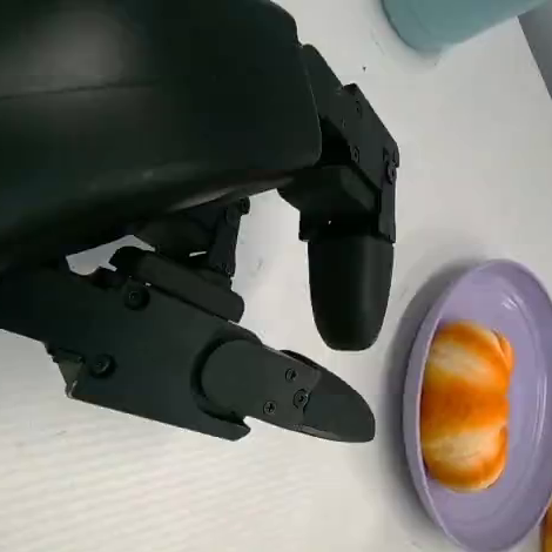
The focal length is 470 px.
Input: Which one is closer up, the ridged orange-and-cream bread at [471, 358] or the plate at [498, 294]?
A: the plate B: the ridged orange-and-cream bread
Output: B
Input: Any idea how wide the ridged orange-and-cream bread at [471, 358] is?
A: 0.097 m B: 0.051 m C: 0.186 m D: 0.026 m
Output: B
